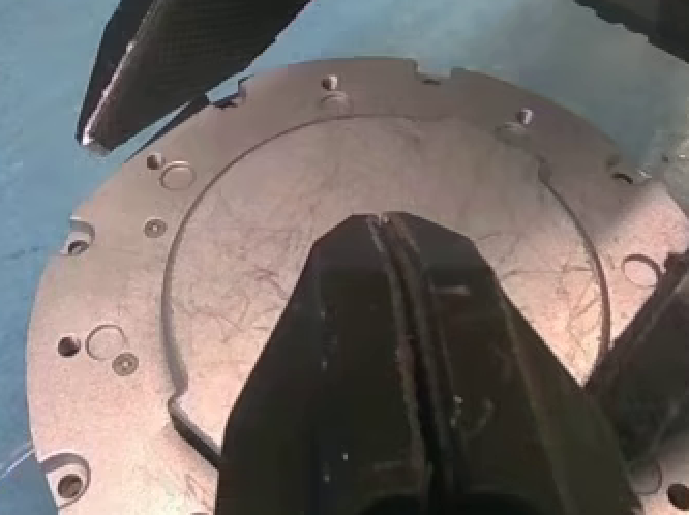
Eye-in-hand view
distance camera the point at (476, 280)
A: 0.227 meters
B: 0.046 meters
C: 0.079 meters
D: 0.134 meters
C
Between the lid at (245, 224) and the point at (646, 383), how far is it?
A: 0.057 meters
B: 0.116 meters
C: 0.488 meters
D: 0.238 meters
A
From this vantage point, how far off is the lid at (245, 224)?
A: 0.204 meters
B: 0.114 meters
B
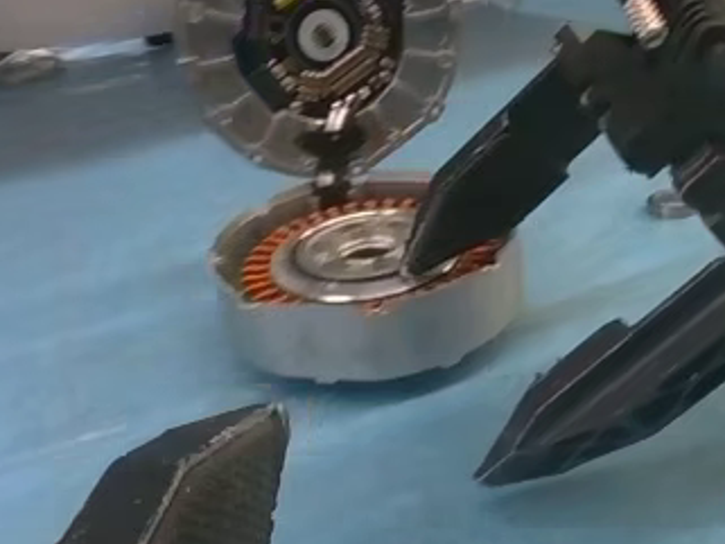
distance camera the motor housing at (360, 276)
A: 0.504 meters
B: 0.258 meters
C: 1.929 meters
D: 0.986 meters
B
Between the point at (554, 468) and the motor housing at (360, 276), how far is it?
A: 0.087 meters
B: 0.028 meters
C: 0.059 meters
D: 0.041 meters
A
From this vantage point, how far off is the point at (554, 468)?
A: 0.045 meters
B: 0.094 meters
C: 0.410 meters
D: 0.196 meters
D
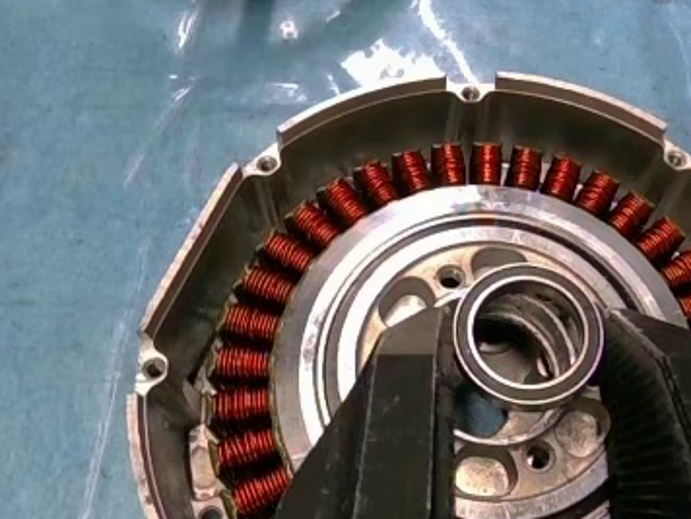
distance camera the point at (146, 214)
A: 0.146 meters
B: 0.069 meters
A
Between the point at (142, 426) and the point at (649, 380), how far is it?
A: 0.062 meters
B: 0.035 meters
A
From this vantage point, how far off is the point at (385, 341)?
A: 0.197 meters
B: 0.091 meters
B
